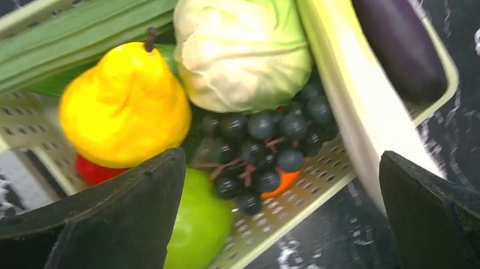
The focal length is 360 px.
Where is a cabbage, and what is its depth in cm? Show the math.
Location: (242, 55)
Edge pixels: (176, 61), (300, 20)
Span in the image = √((300 − 176)² + (61 − 20)²) = 131 px
Actual span ≈ 8.0 cm
Depth = focal length × actual span ÷ span in the image = 360 × 8.0 ÷ 131 = 22.0 cm
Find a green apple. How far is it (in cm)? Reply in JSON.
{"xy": [206, 216], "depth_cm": 23.7}
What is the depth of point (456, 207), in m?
0.086
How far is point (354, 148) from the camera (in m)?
0.225
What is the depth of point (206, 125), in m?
0.238
